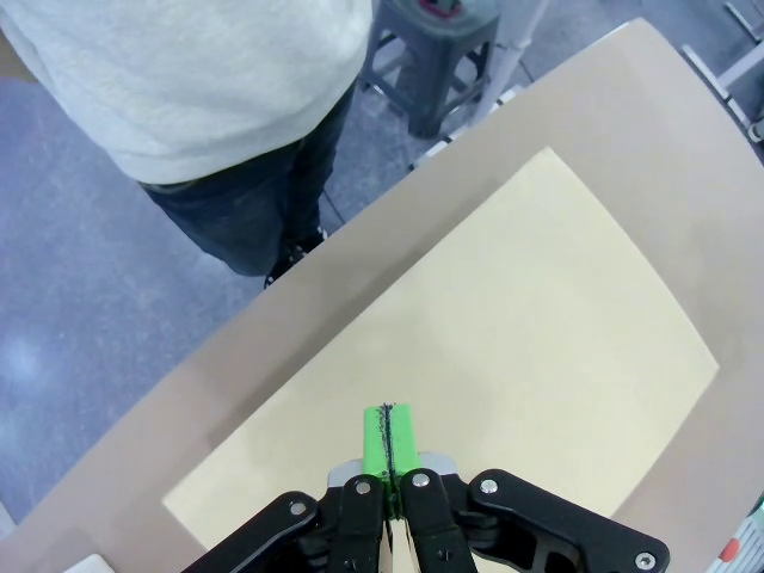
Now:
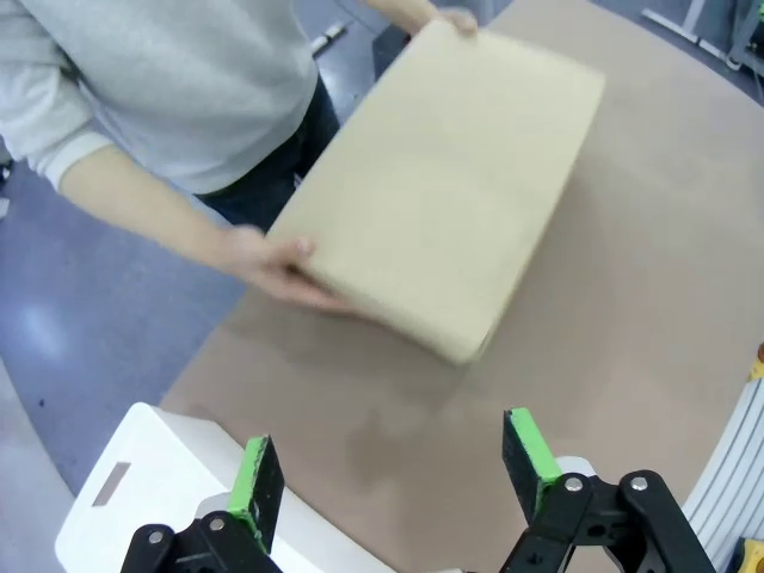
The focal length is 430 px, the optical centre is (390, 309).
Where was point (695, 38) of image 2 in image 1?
[726, 95]
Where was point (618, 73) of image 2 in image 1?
[706, 200]
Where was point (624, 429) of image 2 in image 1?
out of view
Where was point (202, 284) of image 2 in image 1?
[117, 221]
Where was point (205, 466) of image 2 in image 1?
out of view
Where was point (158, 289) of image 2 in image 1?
[69, 215]
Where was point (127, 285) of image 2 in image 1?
[38, 203]
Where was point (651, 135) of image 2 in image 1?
[714, 306]
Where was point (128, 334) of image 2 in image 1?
[30, 261]
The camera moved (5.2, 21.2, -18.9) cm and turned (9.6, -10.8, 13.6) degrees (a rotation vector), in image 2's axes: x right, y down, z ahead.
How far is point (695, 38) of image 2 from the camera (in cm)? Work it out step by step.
Match in image 1: (726, 95)
Lens distortion: too large to triangulate
Estimated depth: about 159.4 cm
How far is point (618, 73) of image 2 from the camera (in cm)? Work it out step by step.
Match in image 1: (706, 200)
Lens distortion: too large to triangulate
Estimated depth: about 54.2 cm
